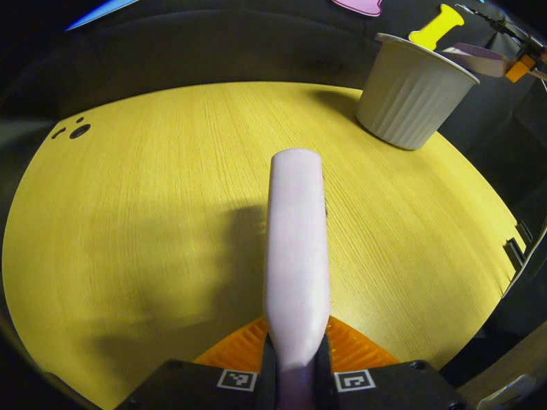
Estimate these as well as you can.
Of the pair the spot at pixel 165,195 and the spot at pixel 298,271, the one farther out is the spot at pixel 165,195.
The camera sees the spot at pixel 196,365 at a depth of 6 cm.
The spot at pixel 434,218 lies at roughly 28 cm from the camera.
The spot at pixel 152,293 is at a depth of 17 cm.
